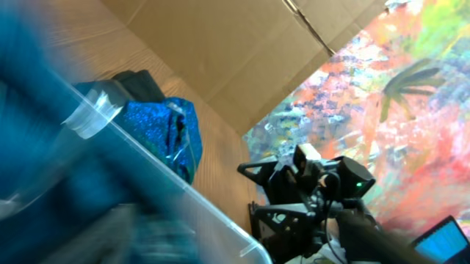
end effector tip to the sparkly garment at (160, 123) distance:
34 cm.
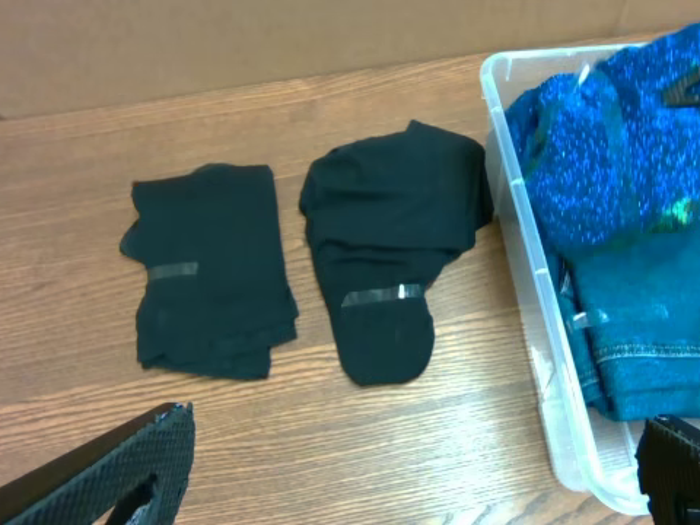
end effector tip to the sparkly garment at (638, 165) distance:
32 cm.
